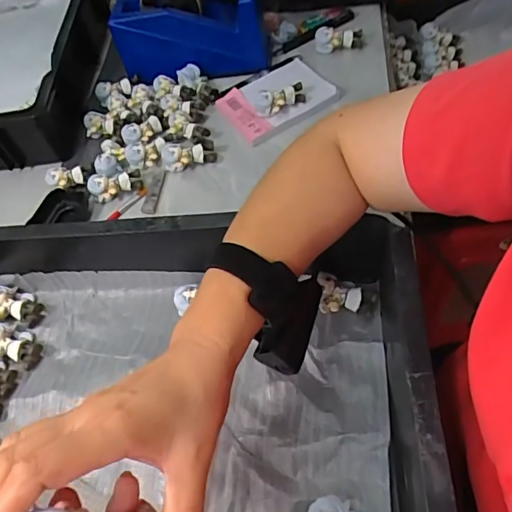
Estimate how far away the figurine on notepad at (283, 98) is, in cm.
57.5
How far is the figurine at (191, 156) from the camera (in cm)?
57.0
